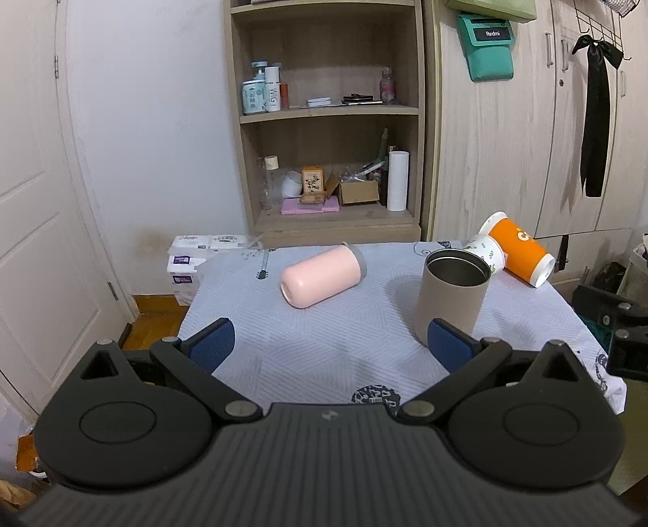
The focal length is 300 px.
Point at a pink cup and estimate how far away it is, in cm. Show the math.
Location: (321, 277)
Opposite edges: (282, 293), (363, 258)
Apparent span = sqrt((363 - 282)^2 + (293 - 258)^2) = 88 px
True span ≈ 12.6 cm
Distance from the camera = focal length * true span / apparent span = 300 * 12.6 / 88 = 43.0 cm
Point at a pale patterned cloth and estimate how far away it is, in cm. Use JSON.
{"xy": [324, 345], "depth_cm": 36.3}
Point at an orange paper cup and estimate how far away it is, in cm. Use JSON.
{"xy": [518, 253], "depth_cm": 43.6}
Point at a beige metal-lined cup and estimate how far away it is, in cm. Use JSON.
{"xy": [452, 293], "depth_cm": 29.0}
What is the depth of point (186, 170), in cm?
110.3
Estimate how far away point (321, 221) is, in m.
0.883
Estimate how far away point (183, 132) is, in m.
1.025
